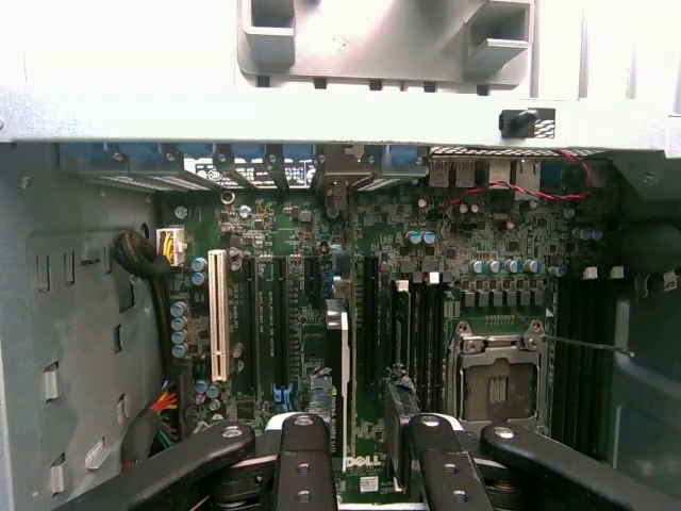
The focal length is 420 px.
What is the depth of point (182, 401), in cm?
26.4
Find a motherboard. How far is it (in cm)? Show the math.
Position in the image: (311, 293)
Edges: (177, 361), (557, 311)
Size in the image = sqrt((557 - 177)^2 + (361 - 311)^2) = 383 px
Physical size: about 27.3 cm
Distance from the camera = focal length * physical size / size in the image = 420 * 27.3 / 383 = 29.9 cm
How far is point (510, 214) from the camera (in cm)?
29.6
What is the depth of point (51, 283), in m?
0.16
